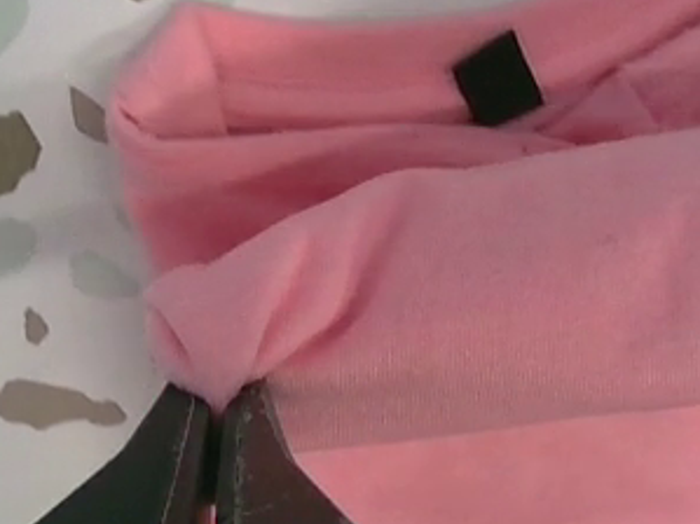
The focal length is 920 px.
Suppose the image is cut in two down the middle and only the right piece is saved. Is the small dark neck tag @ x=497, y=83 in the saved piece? yes
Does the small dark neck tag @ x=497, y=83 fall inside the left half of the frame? no
